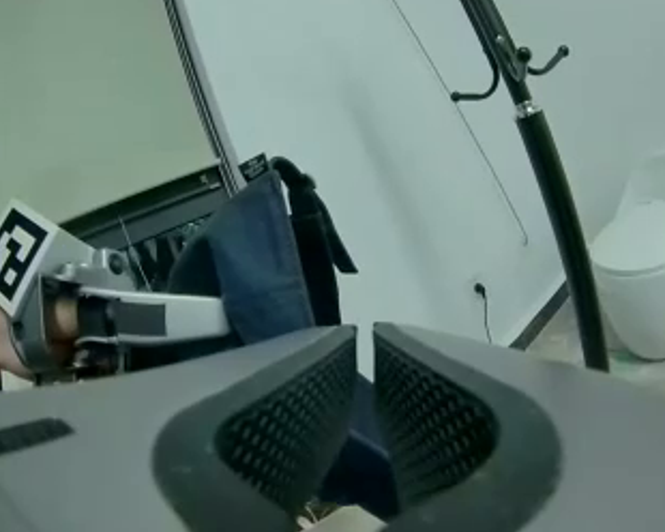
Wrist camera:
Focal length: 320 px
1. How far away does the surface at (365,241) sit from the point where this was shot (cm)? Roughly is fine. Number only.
102
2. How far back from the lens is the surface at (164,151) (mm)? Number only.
954
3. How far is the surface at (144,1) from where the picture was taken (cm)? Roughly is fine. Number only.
82
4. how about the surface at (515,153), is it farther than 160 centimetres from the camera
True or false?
false
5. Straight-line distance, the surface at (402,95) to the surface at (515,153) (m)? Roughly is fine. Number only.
0.64
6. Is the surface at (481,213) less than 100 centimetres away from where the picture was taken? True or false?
false
